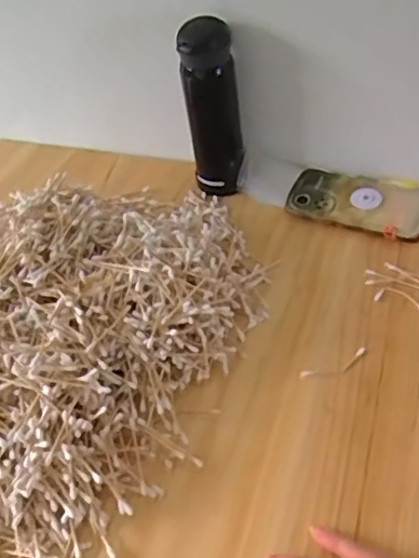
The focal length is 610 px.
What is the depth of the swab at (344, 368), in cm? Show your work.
Edges: (299, 378), (366, 351)
True size ≈ 7.0 cm
Size in the image = √((366 - 299)² + (378 - 351)²) = 72 px
Depth = focal length · true size / size in the image = 610 · 7.0 / 72 = 59.3 cm
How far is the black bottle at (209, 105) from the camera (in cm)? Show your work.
Edges: (201, 15), (221, 196)
True size ≈ 22.4 cm
Size in the image = √((221 - 201)² + (196 - 15)²) = 182 px
Depth = focal length · true size / size in the image = 610 · 22.4 / 182 = 75.1 cm
